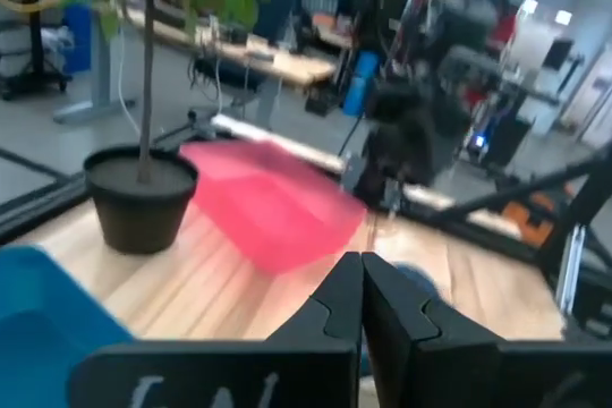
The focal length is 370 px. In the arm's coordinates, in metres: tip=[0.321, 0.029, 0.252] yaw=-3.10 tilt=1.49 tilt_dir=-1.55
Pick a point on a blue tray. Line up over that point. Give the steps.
Blue tray: at (36, 324)
Where the gripper would land: below the picture
Gap right in the picture ≈ -0.215 m
Gap up in the picture ≈ 0.167 m
Picture right, in the arm's axes = (cos(yaw), sin(yaw)) = (cos(-3.10), sin(-3.10)) = (-0.999, -0.042)
Picture up, in the arm's axes = (-sin(yaw), cos(yaw)) = (0.042, -0.999)
Move = gap right × picture right + gap up × picture up = -0.215 × (-0.999, -0.042) + 0.167 × (0.042, -0.999) = (0.222, -0.158) m
New position = tip + move = (0.321, 0.029) + (0.222, -0.158) = (0.543, -0.129) m
Distance to move = √(0.222² + (-0.158)²) = 0.272 m
Lined up to begin with (within 0.02 m)? 0.272 ≥ 0.02, so no
